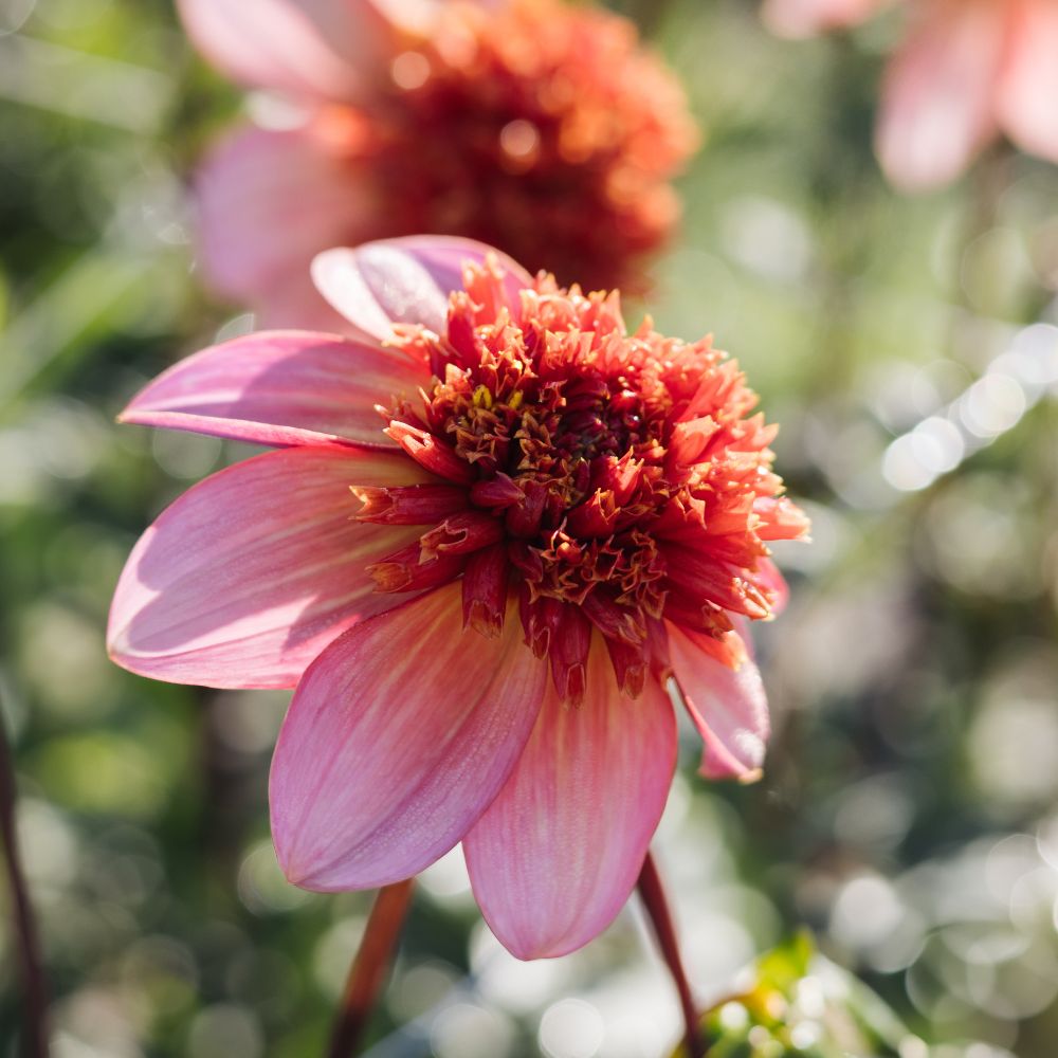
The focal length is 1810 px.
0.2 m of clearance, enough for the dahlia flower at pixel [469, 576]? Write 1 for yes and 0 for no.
1

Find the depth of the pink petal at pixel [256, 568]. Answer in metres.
The camera is 0.180 m from the pink petal at pixel [256, 568].

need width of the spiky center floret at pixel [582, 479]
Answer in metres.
Around 0.047 m, I'd say.

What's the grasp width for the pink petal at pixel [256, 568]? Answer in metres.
That'd be about 0.020 m.

